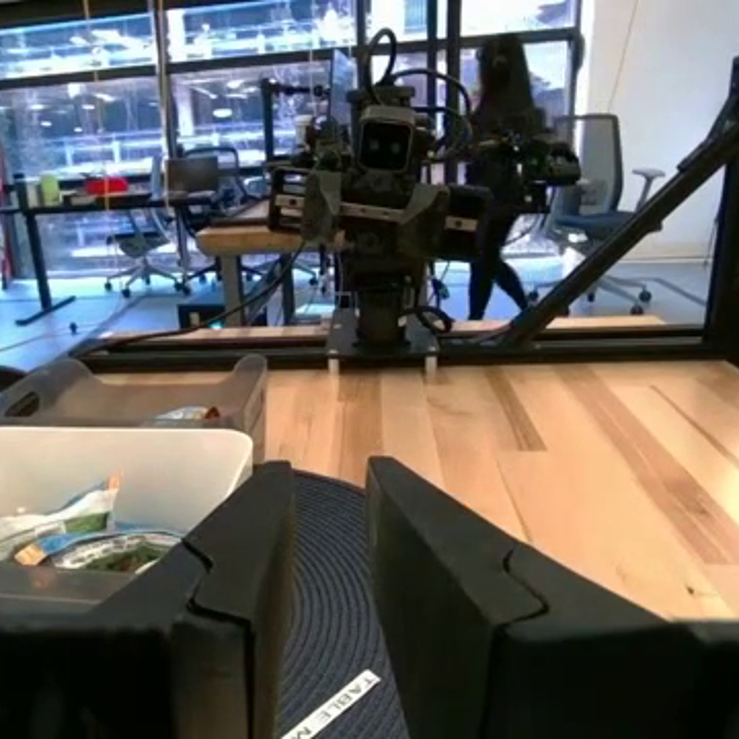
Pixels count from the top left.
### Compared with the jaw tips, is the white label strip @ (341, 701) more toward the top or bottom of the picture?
Bottom

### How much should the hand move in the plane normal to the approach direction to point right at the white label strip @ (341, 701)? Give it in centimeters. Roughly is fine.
Right 2 centimeters, then down 19 centimeters

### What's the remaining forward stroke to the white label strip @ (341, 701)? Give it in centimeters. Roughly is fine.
14 centimeters

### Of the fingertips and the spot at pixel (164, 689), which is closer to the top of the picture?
The fingertips

